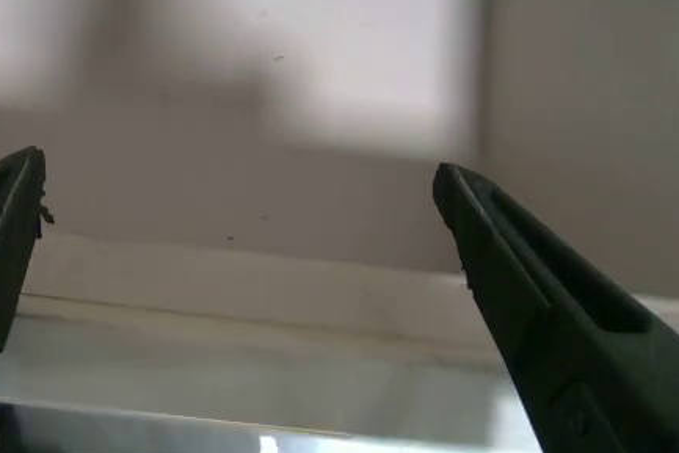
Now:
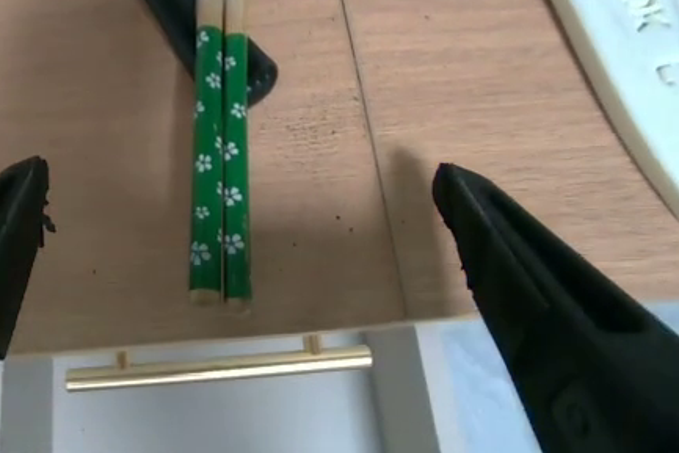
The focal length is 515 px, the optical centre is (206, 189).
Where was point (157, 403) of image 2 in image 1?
[79, 95]
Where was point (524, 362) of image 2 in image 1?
on the gripper
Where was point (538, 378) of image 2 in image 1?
on the gripper
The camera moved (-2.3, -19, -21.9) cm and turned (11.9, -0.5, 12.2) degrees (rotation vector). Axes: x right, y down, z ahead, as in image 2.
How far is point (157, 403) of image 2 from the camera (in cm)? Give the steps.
Match in image 1: (79, 95)
Lens distortion: small
Corrected for the turn = (79, 95) rotated by (-11.9, 0.5, -12.2) degrees = (80, 230)
Shift in y = 230 - 403 = -173 px
Pixels from centre = 230 - 189 = 41 px
Depth = (focal length × move down - pixels from centre × move ahead) / shift = (515 × (-19) - 41 × (-21.9)) / (-173) = (-9785 - (-897.9)) / (-173) = -8887.1 / (-173) = 51.4 cm
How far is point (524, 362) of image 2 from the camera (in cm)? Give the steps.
Match in image 1: it moves with the camera, so can't triangulate
Depth by eye ≈ 9.0 cm
